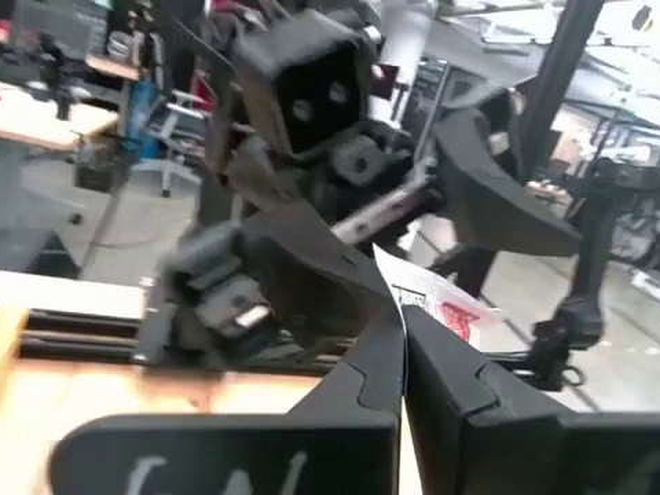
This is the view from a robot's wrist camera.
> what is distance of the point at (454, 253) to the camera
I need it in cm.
Maybe 59.9 cm.
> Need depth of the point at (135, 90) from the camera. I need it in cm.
Estimated at 342.7 cm.
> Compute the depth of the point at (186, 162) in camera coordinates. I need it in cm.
The camera is 372.8 cm from the point at (186, 162).
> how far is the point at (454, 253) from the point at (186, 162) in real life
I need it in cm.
Close to 347.3 cm.
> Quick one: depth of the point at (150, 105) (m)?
I'd say 3.463 m.
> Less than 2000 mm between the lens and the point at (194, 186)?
no
